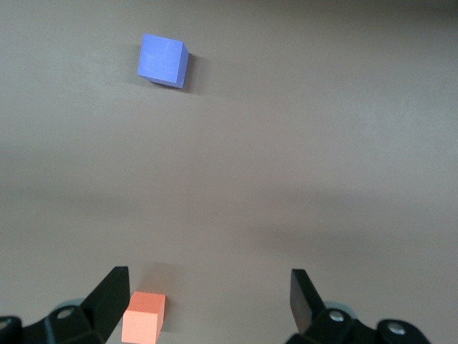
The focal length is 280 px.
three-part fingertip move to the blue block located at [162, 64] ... Left: 8.7 cm, then up: 19.1 cm, then forward: 26.7 cm
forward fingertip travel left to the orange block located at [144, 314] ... 29.3 cm
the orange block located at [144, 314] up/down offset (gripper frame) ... Down: 22.3 cm
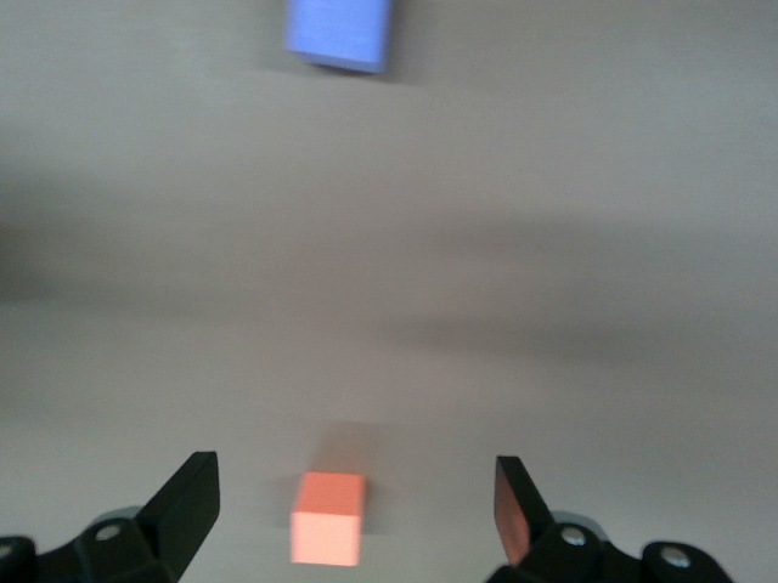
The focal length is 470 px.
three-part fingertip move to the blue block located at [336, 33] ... Left: 2.4 cm, then up: 21.2 cm, then forward: 16.8 cm
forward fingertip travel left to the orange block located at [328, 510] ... 26.6 cm
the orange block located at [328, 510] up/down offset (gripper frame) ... Down: 18.1 cm
